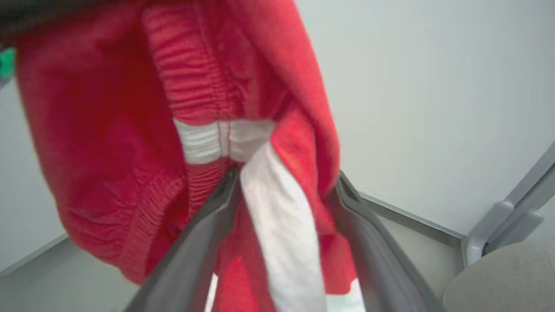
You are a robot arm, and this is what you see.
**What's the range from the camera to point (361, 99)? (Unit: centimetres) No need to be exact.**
Somewhere near 59 centimetres.

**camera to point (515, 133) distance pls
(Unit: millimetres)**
Close to 455 millimetres.

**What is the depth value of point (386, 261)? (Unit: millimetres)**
Somewhere near 62 millimetres.

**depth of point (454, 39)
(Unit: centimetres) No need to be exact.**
It's roughly 44 centimetres from the lens.

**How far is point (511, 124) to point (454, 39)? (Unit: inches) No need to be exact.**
Straight line: 9 inches.

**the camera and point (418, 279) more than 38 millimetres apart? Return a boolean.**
True

